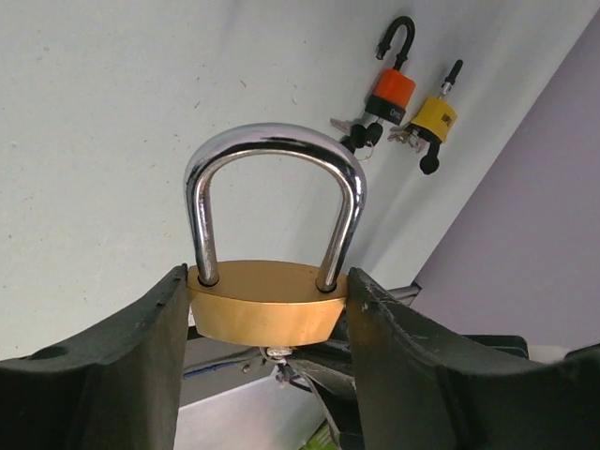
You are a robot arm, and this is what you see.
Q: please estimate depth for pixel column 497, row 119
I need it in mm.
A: about 599 mm
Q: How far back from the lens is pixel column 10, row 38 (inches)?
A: about 7.1 in
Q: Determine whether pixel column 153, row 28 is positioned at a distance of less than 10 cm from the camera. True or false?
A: false
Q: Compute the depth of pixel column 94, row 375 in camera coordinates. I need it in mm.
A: about 58 mm
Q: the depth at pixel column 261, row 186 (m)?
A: about 0.354 m
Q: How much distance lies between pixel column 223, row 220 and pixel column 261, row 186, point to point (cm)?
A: about 4.5 cm
